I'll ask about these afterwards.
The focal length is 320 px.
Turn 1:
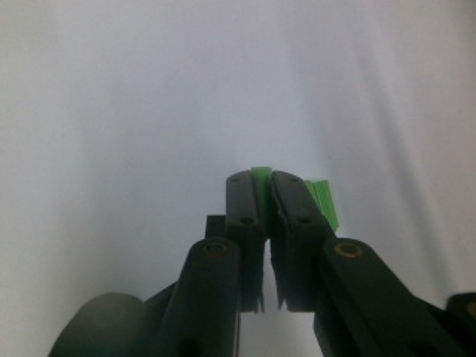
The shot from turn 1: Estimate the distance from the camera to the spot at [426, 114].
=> The depth of the spot at [426, 114] is 6.4 inches.
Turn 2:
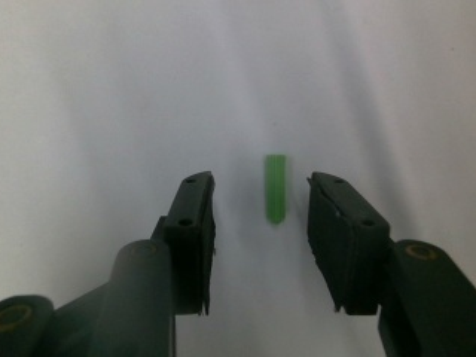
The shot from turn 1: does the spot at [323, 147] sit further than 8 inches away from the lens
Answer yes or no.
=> No.
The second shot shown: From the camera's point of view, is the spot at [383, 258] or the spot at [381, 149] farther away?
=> Of the spot at [381, 149] and the spot at [383, 258], the more remote from the camera is the spot at [381, 149].
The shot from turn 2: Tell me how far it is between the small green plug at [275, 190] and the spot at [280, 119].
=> As the crow flies, the small green plug at [275, 190] to the spot at [280, 119] is 1.1 inches.
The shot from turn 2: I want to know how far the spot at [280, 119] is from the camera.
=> The camera sees the spot at [280, 119] at a depth of 4.8 inches.
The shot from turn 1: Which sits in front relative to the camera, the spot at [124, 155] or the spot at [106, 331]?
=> Between the spot at [106, 331] and the spot at [124, 155], the nearer to the camera turns out to be the spot at [106, 331].
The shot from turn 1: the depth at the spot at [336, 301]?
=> The camera depth at the spot at [336, 301] is 2.4 inches.
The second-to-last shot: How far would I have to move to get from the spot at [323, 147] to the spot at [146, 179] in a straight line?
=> Measured point to point, the spot at [323, 147] and the spot at [146, 179] are 3.6 inches apart.
